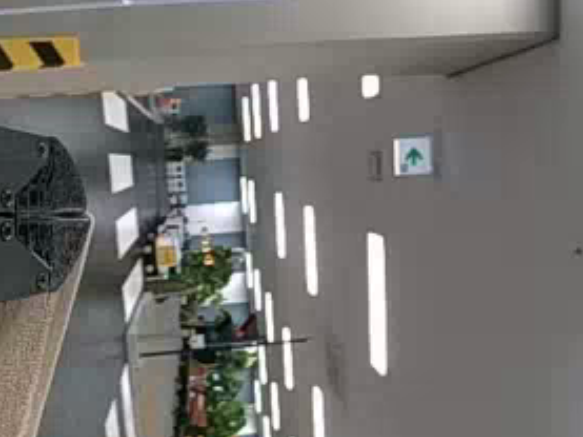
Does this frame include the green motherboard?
No
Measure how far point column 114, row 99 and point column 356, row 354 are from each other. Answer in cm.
499cm
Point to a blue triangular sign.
Not in view
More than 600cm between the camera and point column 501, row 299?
No
